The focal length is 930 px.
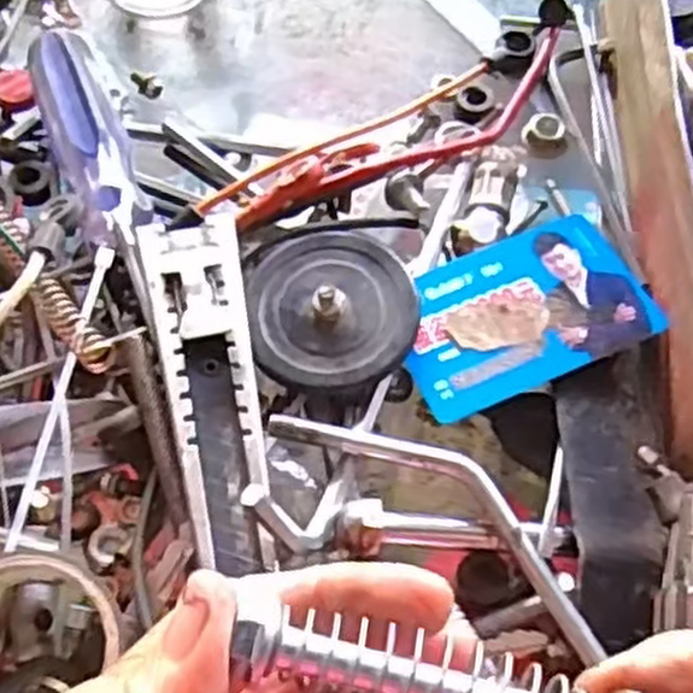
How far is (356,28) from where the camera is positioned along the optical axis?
1.313ft

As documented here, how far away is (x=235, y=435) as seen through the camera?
280 mm

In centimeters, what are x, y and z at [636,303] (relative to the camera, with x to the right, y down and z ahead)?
(9.7, -1.5, 31.4)

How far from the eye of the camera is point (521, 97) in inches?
14.93

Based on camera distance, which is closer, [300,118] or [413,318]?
[413,318]

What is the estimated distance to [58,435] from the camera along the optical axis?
28.8 cm

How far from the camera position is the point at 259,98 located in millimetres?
379

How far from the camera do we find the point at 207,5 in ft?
1.32

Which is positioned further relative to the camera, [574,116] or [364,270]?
[574,116]

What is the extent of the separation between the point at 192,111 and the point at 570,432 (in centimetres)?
19.8

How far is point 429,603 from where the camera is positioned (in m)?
0.18

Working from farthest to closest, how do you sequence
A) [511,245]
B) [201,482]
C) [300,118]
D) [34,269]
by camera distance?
[300,118], [511,245], [34,269], [201,482]

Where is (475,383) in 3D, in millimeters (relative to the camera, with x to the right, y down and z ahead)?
(41, 12, 299)

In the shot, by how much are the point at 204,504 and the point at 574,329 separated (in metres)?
0.13

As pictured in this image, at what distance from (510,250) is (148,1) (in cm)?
20.1

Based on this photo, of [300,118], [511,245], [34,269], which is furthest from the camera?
[300,118]

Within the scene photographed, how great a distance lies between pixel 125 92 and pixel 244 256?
106mm

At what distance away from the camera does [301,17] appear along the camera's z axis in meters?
0.40

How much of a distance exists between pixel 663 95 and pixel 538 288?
0.08 meters

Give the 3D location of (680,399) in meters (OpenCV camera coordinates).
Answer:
(0.107, 0.017, 0.301)

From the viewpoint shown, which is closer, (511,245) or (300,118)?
(511,245)

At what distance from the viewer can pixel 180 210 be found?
33.2cm

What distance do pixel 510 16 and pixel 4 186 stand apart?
230 mm
